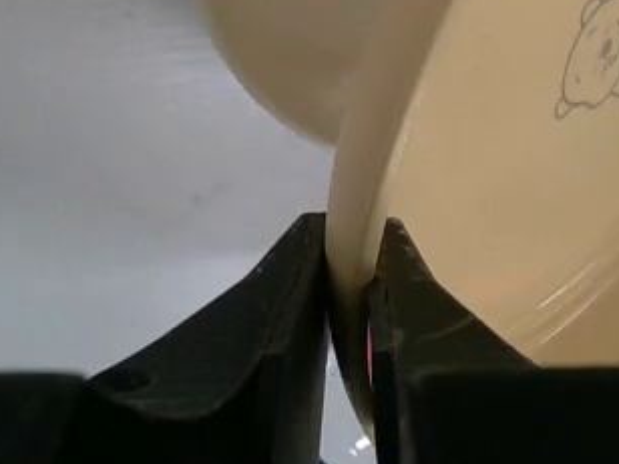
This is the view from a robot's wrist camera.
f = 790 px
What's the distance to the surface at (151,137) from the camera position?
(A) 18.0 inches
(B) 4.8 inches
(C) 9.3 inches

(C) 9.3 inches

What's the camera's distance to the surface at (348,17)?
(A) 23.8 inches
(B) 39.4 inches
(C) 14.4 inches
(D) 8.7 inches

(D) 8.7 inches

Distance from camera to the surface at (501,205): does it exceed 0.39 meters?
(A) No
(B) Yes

(A) No

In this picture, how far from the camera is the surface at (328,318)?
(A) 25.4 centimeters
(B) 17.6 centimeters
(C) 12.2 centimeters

(C) 12.2 centimeters

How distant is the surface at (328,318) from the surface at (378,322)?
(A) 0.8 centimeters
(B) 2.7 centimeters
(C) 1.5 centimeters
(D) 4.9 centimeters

(B) 2.7 centimeters

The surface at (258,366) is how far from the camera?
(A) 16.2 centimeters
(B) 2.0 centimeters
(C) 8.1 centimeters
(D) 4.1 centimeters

(C) 8.1 centimeters

